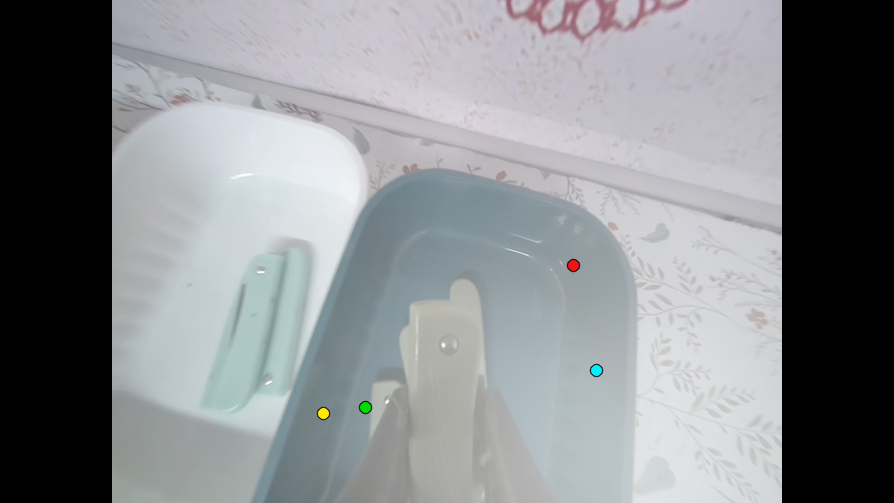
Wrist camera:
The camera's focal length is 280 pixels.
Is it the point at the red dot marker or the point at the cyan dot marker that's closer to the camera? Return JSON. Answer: {"estimate": "point at the cyan dot marker"}
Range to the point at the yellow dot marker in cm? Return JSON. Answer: {"estimate_cm": 16.4}
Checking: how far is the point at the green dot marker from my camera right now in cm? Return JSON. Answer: {"estimate_cm": 19.2}
